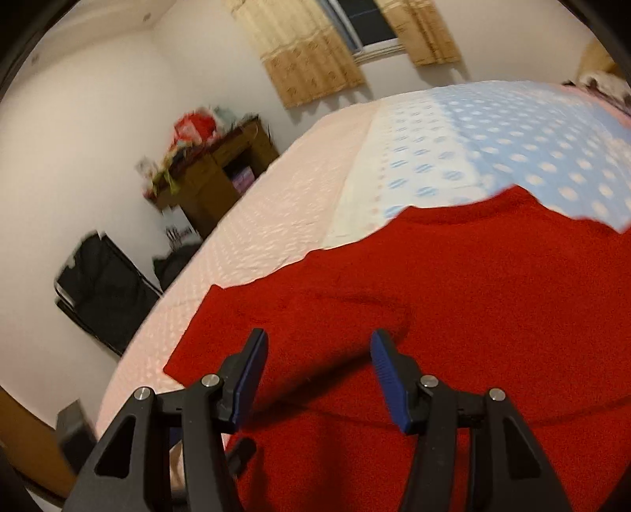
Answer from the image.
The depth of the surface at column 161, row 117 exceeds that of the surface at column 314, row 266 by 134 cm.
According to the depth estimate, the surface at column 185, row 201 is 153 cm from the camera.
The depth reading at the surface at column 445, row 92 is 69 cm.
